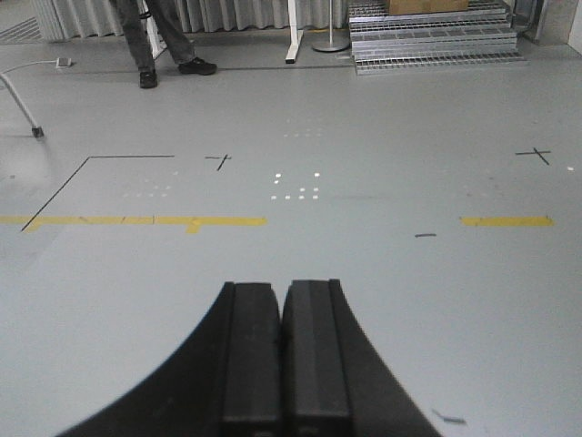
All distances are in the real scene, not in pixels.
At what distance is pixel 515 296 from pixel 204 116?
5.576 feet

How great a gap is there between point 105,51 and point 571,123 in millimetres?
3168

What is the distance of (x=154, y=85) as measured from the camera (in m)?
2.797

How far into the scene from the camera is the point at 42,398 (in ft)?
3.595

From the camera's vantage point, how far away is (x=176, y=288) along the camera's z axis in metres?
1.362

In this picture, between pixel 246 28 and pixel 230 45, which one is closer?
pixel 230 45

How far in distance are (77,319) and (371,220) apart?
0.968 m

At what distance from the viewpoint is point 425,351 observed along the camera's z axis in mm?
1113

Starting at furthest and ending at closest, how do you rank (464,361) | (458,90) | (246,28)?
(246,28) → (458,90) → (464,361)

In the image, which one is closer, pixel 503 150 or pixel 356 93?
pixel 503 150

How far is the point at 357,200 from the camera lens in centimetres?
165.5

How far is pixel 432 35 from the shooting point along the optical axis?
2.792m

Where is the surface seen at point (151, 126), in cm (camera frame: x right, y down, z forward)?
(-66.5, -37.2, 233.6)

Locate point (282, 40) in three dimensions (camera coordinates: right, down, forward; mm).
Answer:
(19, -1186, 3402)

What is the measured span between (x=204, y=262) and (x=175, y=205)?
365 millimetres

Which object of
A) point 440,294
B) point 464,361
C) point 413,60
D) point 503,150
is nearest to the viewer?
point 464,361

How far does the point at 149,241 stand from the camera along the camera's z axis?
1554mm

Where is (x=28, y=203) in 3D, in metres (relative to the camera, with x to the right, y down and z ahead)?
(-1.010, 0.023, 1.823)

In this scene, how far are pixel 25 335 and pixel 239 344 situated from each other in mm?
1376

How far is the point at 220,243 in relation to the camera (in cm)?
151.8

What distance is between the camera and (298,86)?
262.0 centimetres

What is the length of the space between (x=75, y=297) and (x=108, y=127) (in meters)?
1.237

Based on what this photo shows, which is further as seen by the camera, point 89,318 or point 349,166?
point 349,166
